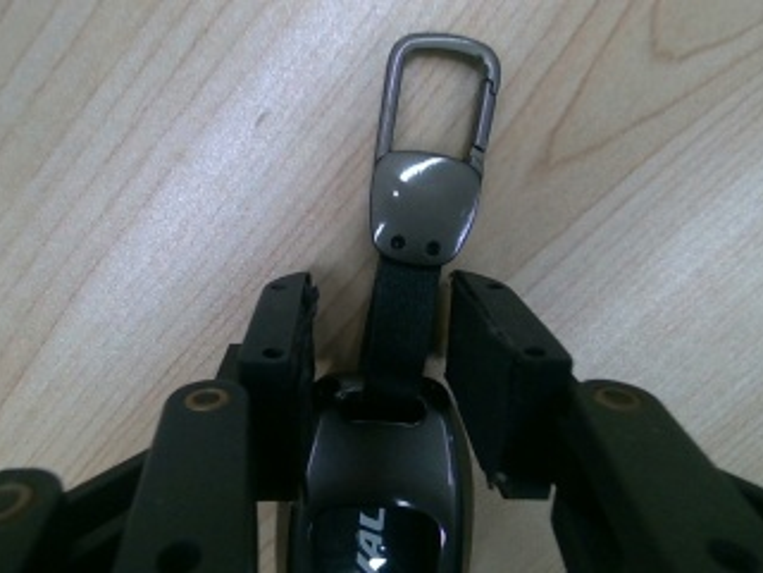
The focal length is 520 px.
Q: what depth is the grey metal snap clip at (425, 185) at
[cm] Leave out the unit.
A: 8.5
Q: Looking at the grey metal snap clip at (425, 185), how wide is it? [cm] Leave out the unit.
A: 2.1
